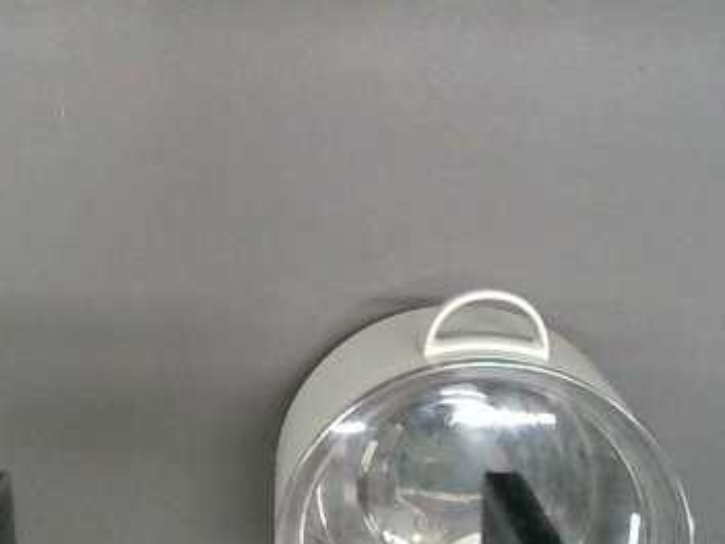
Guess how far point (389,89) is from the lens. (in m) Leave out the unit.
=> 0.553
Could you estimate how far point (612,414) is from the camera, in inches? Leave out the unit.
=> 18.6
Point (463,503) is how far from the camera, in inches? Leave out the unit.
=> 23.6
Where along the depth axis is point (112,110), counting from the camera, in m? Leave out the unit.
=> 0.542
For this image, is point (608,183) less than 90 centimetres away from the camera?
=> Yes.
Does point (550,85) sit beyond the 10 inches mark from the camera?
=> Yes.
